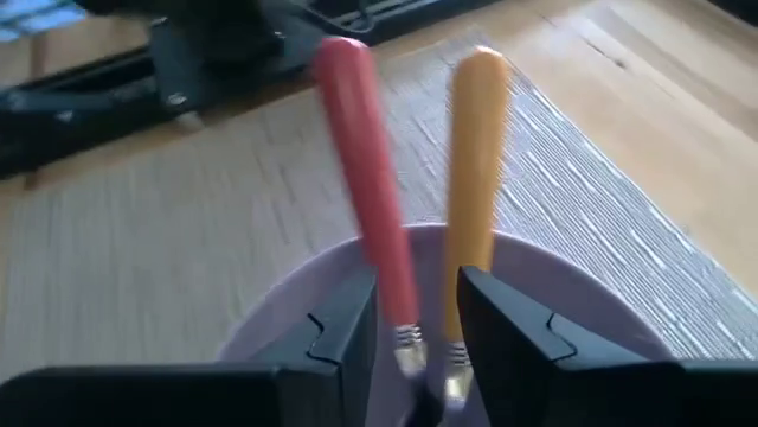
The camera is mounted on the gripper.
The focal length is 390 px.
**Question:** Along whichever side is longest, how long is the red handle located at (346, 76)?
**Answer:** Approximately 9 centimetres

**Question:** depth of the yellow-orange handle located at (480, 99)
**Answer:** Approximately 11 centimetres

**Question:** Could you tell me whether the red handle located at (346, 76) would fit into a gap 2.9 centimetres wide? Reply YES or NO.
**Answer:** YES

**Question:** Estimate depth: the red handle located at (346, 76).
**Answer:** Approximately 12 centimetres

